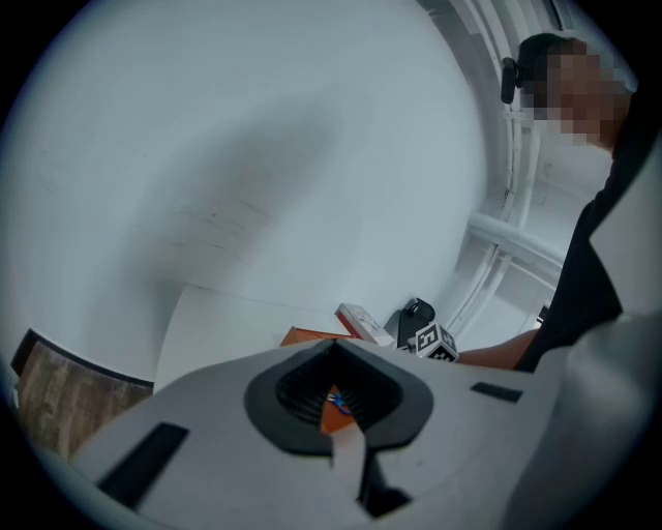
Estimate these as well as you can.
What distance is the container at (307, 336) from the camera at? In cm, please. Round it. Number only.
41
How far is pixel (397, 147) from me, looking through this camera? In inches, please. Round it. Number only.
21
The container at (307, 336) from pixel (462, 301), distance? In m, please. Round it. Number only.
1.71
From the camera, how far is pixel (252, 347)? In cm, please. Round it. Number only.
35
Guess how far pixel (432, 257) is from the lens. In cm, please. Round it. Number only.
111
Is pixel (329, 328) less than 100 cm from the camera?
yes
